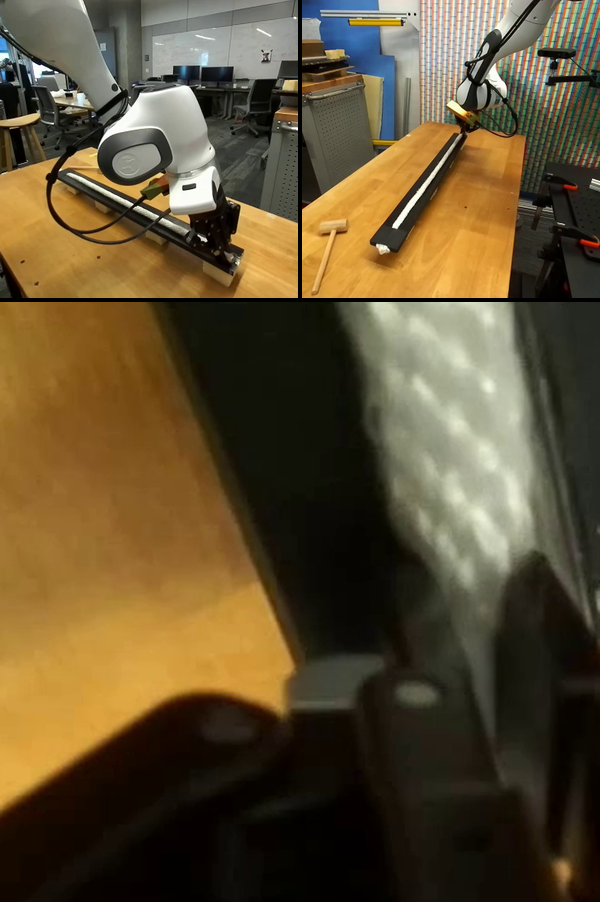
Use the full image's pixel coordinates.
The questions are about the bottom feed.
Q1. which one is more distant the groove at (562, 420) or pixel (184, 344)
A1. the groove at (562, 420)

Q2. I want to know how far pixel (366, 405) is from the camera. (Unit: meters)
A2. around 0.149 m

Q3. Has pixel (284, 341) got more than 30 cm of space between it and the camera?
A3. no

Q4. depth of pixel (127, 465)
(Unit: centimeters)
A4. around 21.5 cm

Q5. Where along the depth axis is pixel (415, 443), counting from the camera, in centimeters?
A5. around 14.8 cm

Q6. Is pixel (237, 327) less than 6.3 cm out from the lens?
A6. no

